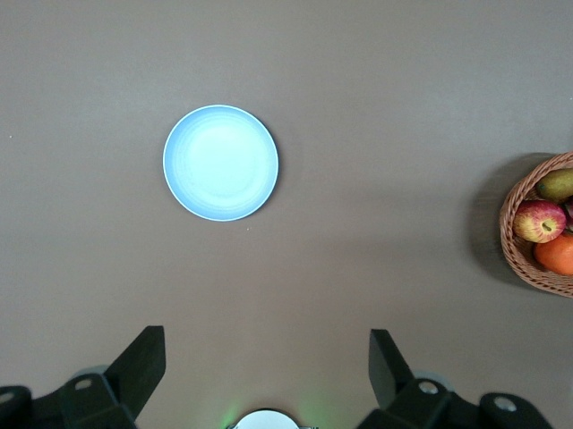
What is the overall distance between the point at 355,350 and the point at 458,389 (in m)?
0.23

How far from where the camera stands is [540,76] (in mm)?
585

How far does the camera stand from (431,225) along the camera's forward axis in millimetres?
640

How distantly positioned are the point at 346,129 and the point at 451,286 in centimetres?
36.1

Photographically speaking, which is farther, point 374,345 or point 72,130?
point 72,130

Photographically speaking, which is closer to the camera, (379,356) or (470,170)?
(379,356)

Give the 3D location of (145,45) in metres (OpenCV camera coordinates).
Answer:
(-0.243, -0.293, 0.582)

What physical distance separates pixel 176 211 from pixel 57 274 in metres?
0.27

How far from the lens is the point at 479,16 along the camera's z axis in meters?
0.57

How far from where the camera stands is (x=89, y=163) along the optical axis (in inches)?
24.54

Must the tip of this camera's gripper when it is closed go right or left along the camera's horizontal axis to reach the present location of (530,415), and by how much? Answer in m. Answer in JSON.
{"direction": "right", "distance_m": 0.075}

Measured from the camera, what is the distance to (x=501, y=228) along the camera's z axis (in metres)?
0.58

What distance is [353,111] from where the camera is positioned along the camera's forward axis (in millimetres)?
600

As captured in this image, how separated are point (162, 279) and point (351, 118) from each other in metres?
0.46

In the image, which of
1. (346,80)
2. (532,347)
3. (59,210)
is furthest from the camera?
(532,347)

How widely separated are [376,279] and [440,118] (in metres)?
0.31

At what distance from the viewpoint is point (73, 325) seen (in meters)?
0.69

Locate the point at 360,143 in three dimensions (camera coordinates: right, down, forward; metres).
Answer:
(0.125, -0.132, 0.611)

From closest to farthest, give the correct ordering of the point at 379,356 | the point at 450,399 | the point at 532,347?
1. the point at 450,399
2. the point at 379,356
3. the point at 532,347

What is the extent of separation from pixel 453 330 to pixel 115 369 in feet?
2.31

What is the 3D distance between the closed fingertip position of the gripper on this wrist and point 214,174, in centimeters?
49.3

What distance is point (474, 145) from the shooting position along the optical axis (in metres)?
0.61

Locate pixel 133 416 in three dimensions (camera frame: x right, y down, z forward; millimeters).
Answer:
(-58, 74, 129)

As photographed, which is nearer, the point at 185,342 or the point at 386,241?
the point at 386,241

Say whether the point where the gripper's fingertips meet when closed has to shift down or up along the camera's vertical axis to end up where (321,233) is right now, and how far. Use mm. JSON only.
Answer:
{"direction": "up", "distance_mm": 34}

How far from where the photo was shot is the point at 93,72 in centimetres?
59.1

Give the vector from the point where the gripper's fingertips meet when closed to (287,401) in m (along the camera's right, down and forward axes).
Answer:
(0.007, 0.321, 0.555)
